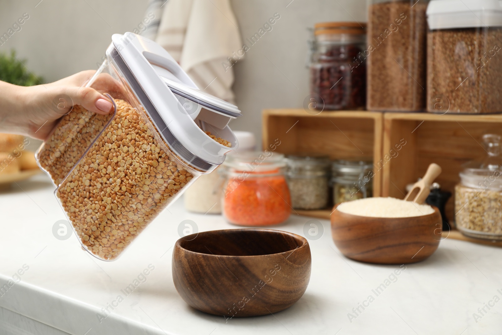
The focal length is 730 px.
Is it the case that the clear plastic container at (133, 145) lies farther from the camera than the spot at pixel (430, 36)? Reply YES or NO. NO
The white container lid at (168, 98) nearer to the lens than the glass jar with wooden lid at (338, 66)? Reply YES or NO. YES
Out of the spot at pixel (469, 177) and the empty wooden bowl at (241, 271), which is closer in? the empty wooden bowl at (241, 271)
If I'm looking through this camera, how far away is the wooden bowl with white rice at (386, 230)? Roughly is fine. 88 cm
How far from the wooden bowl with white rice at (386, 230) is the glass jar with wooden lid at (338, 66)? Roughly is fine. 33 cm
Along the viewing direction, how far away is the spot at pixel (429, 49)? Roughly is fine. 101 cm
